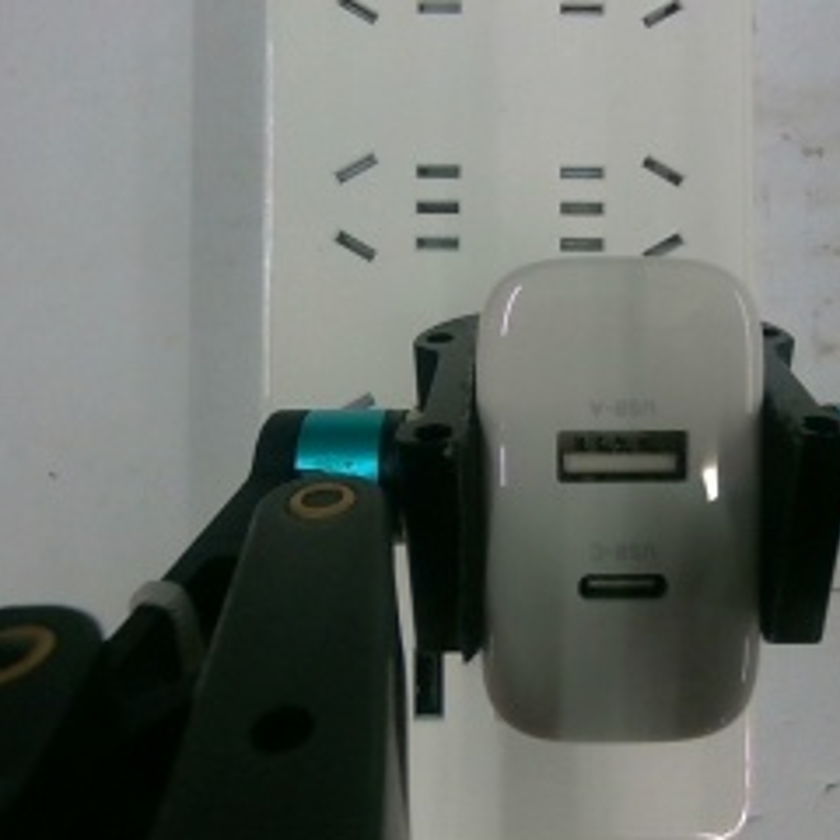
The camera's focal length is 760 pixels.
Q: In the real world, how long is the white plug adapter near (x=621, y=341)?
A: Approx. 6.0 cm.
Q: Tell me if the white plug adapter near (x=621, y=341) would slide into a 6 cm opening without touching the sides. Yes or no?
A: Yes.
